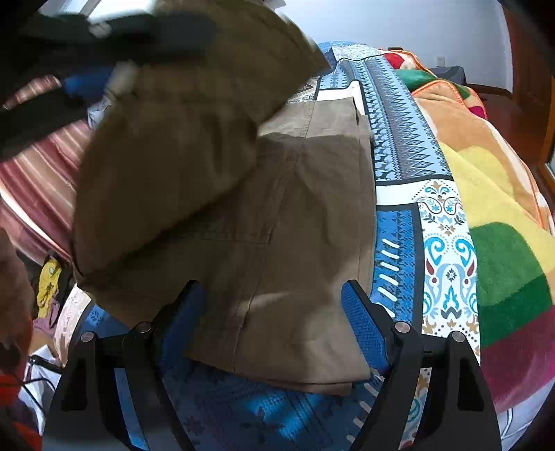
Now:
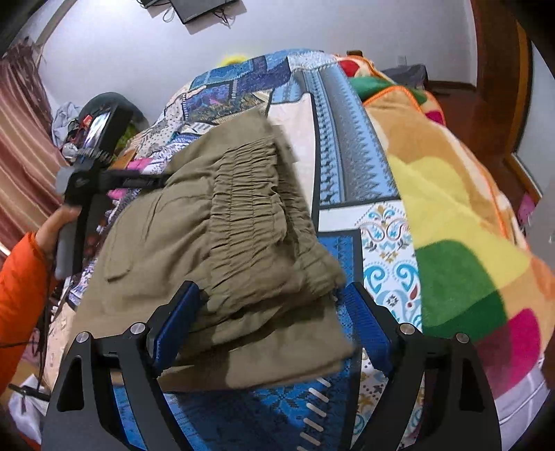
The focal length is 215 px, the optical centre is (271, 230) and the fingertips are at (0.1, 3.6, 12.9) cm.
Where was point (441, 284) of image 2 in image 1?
[495, 264]
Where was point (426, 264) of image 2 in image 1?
[480, 243]
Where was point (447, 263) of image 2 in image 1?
[499, 244]
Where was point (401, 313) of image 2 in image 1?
[458, 289]
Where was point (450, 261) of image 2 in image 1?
[502, 242]
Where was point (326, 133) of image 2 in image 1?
[377, 117]
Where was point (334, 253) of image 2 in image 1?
[393, 226]
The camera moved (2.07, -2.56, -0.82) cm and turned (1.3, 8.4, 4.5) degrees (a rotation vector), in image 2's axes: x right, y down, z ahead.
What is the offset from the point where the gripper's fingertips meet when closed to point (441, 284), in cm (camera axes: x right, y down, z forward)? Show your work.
Match in image 1: (495, 264)
Lens distortion: too large to triangulate
Estimated depth ≈ 11.1 cm
Right of the camera ≈ 11.9 cm
Down from the camera ≈ 3.8 cm
From the fingertips = (right, down, depth) − fingertips = (11.9, 3.8, 11.1) − (0.1, 3.6, 12.9) = (11.8, 0.2, -1.8) cm
Would the fingertips close on that exact spot? no
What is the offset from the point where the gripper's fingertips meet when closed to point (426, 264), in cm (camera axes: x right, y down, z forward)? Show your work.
Match in image 1: (480, 243)
Lens distortion: too large to triangulate
Estimated depth ≈ 12.8 cm
Right of the camera ≈ 11.6 cm
Down from the camera ≈ 2.6 cm
From the fingertips = (right, down, depth) − fingertips = (11.6, 2.6, 12.8) − (0.1, 3.6, 12.9) = (11.5, -1.0, -0.1) cm
Would the fingertips close on that exact spot? no
